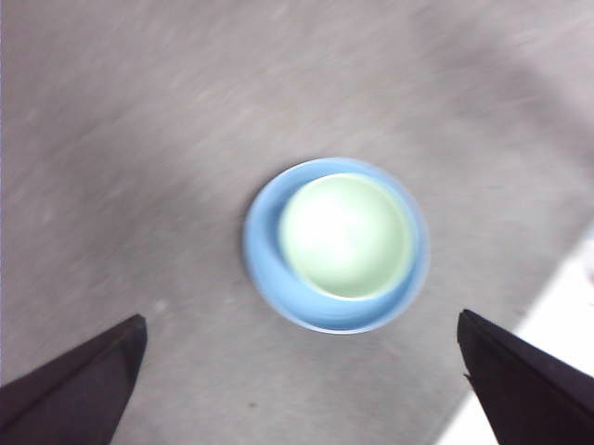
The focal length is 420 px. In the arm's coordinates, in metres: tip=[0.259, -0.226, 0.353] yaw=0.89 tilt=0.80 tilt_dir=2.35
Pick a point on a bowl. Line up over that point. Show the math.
Bowl: at (345, 236)
Going straight down, the gripper lands at: (269, 393)
Offset right in the image ≈ 0.084 m
Offset up in the image ≈ 0.168 m
Image right, in the arm's axes = (cos(yaw), sin(yaw)) = (cos(0.89), sin(0.89)) = (0.629, 0.777)
Image up, in the arm's axes = (-sin(yaw), cos(yaw)) = (-0.777, 0.629)
Move = offset right × image right + offset up × image up = 0.084 × (0.629, 0.777) + 0.168 × (-0.777, 0.629) = (-0.078, 0.171) m
Goal = tip + move = (0.259, -0.226) + (-0.078, 0.171) = (0.181, -0.055) m
Length of the move = √((-0.078)² + 0.171²) = 0.188 m
Lined up already (within 0.02 m)? 0.188 ≥ 0.02, so no
